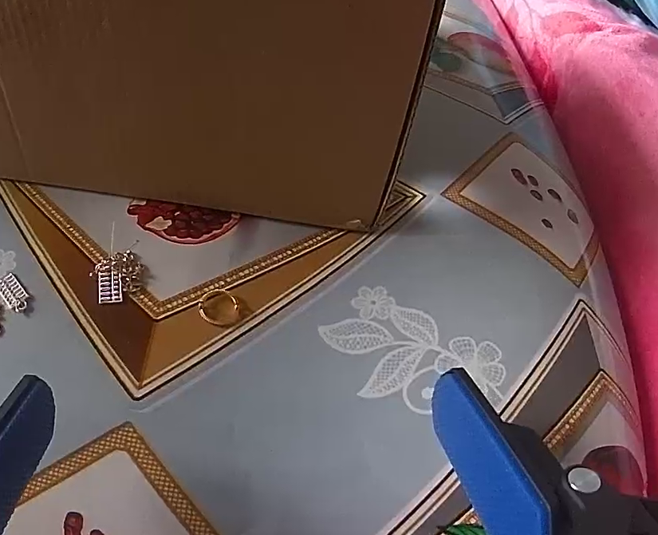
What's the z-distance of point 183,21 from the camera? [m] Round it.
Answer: 0.12 m
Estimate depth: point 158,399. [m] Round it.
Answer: 0.13 m
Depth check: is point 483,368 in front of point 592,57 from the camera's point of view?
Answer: yes
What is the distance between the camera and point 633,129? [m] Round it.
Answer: 0.24 m
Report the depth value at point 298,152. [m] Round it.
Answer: 0.16 m
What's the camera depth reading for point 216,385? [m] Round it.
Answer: 0.14 m
